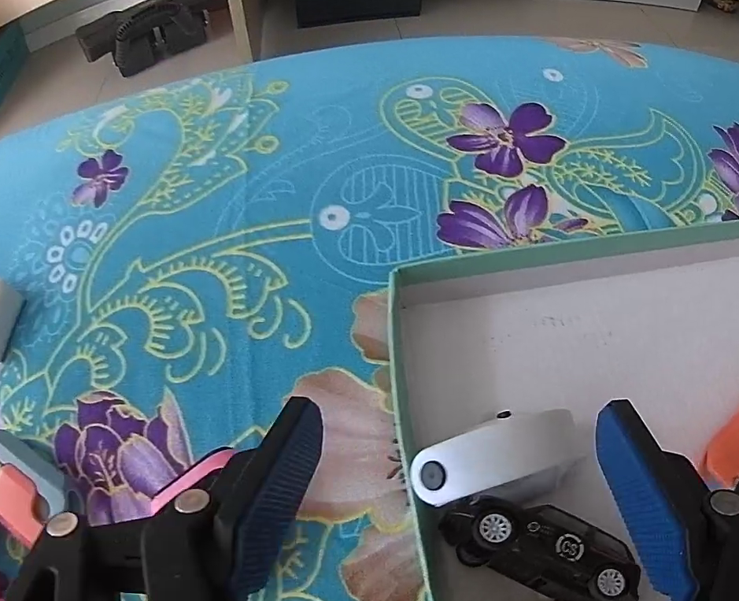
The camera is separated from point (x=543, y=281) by 207 millimetres.
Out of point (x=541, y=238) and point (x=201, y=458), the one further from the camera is point (x=541, y=238).
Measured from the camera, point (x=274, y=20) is 1103 millimetres away.
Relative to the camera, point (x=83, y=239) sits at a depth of 242 millimetres.
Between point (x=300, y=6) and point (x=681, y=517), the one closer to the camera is point (x=681, y=517).
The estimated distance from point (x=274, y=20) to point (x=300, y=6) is 120 millimetres.
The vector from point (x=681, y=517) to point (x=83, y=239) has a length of 290 millimetres.
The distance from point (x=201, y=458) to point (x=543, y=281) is 169 millimetres.
